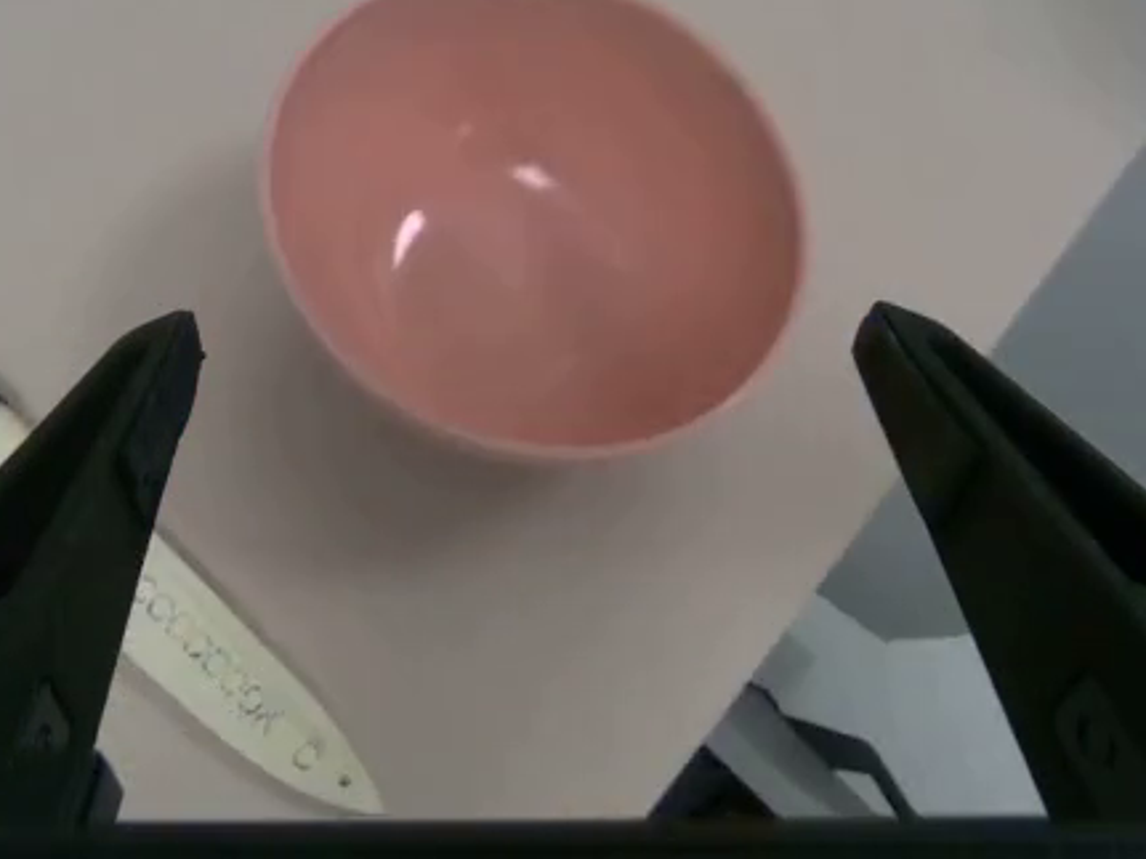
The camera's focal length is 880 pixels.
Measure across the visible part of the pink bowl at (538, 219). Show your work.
Actual size ≈ 14.7 cm
Edges: (340, 21), (722, 403)
Size in pixels = sqrt((722 - 340)^2 + (403 - 21)^2) = 540 px
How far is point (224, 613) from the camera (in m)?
0.24
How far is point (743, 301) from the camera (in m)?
0.25
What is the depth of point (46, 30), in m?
0.30
